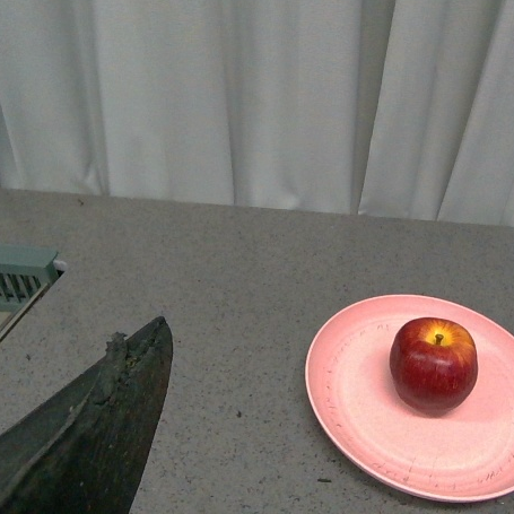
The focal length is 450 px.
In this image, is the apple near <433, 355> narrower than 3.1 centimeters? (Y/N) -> N
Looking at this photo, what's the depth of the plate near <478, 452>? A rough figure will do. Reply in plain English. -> Looking through the camera, the plate near <478, 452> is about 38 centimeters away.
